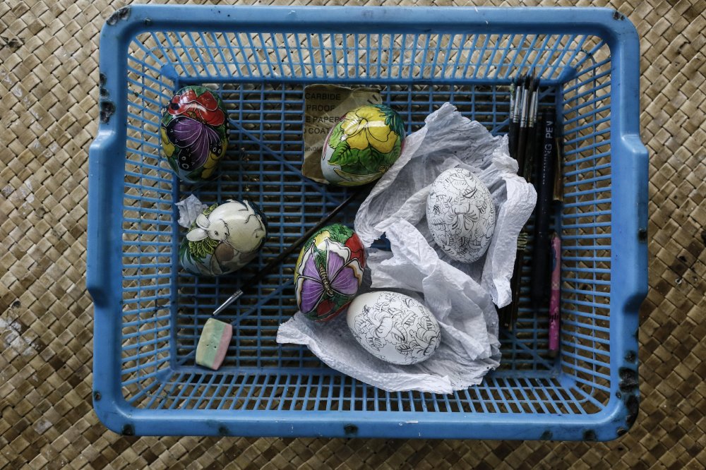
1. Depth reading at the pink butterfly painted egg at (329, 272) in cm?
35.6 cm
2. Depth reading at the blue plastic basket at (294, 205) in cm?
40.6 cm
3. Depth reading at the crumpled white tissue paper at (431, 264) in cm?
37.2 cm
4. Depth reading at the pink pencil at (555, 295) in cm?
39.9 cm
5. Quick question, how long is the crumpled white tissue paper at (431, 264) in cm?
18.2 cm
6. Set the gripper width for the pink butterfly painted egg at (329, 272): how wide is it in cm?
4.1 cm
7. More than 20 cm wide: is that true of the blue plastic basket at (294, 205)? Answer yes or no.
yes
